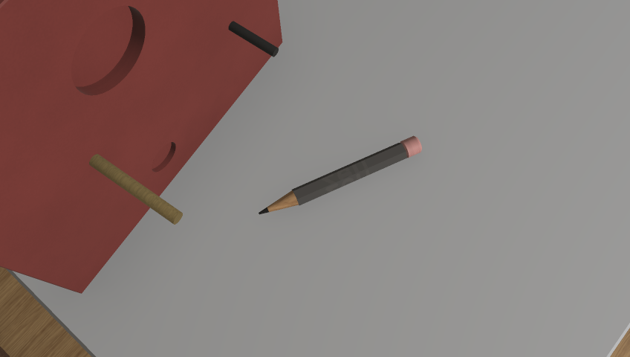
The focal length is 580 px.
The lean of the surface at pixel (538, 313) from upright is 90°.
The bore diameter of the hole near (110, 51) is 3.7 cm.
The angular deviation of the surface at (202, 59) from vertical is 0°.
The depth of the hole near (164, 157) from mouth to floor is 0.3 cm.
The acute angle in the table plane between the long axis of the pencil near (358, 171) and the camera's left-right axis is 25°.
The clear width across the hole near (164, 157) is 1.8 cm.
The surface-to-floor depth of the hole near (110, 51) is 0.6 cm.
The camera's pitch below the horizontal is 72°.
